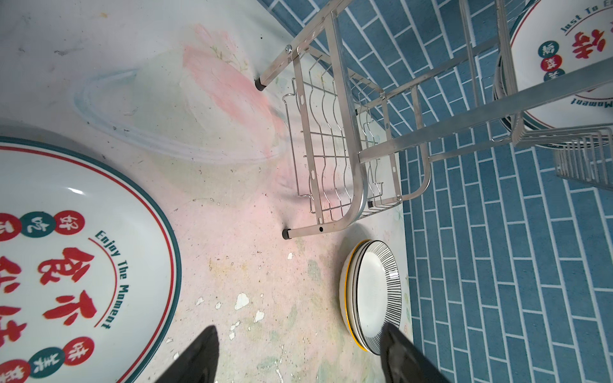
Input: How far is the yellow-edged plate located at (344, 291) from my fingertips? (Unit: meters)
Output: 0.308
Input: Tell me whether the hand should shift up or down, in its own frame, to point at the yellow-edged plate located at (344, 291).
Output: down
